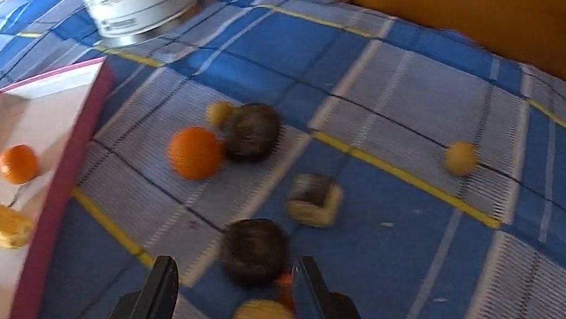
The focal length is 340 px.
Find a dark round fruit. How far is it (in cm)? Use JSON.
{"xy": [255, 245], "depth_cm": 19.6}
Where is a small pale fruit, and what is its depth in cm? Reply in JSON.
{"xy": [462, 157], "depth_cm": 20.9}
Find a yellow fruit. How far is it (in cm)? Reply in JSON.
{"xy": [8, 227], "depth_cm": 23.0}
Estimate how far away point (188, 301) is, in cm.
20.4
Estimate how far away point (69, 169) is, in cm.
26.9
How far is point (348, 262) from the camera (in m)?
0.202
